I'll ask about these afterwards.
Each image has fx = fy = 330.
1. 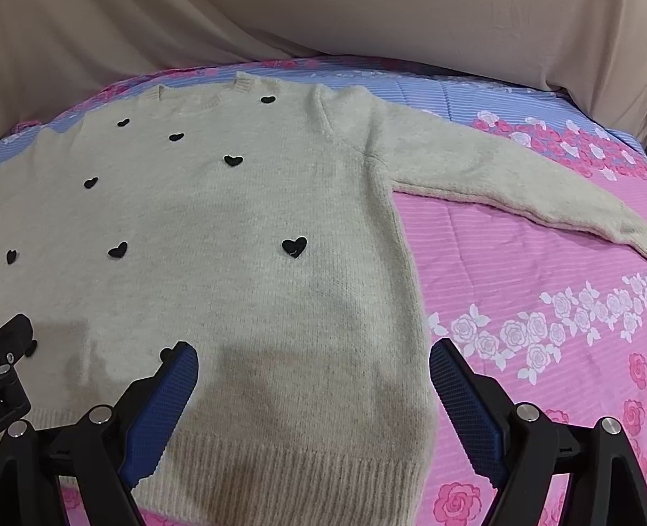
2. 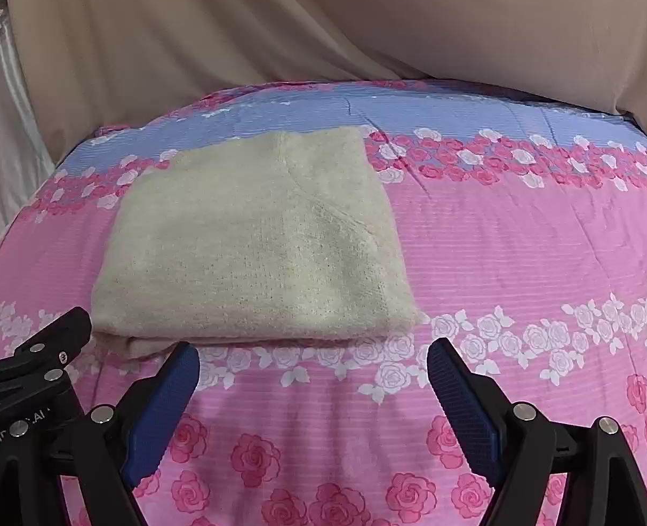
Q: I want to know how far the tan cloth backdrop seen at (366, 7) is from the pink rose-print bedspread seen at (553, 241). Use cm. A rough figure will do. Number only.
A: 45
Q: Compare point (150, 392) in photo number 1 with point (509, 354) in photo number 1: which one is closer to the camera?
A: point (150, 392) in photo number 1
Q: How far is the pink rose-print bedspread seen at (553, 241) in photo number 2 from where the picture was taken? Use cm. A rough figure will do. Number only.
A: 28
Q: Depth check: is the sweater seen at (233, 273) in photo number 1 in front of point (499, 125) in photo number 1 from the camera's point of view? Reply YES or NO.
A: YES
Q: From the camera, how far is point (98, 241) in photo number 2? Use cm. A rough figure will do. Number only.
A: 35
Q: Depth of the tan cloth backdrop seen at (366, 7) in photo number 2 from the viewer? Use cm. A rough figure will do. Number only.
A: 41
